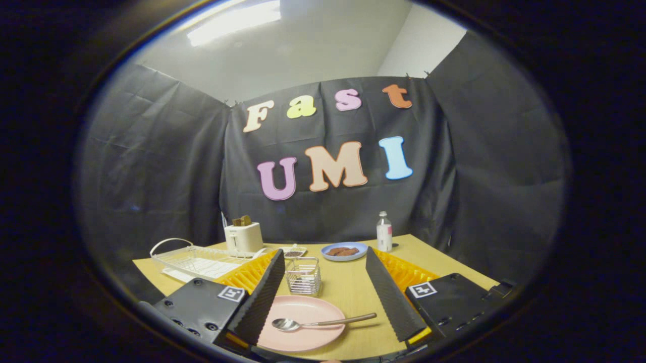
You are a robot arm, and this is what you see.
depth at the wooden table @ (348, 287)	35.9 cm.
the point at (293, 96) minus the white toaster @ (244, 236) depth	48.9 cm.
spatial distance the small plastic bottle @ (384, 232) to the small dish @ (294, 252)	40.3 cm.
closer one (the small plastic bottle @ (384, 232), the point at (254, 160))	The small plastic bottle @ (384, 232).
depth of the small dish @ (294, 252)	68.3 cm.
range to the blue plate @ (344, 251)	63.5 cm.
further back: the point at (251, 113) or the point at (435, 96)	The point at (251, 113).
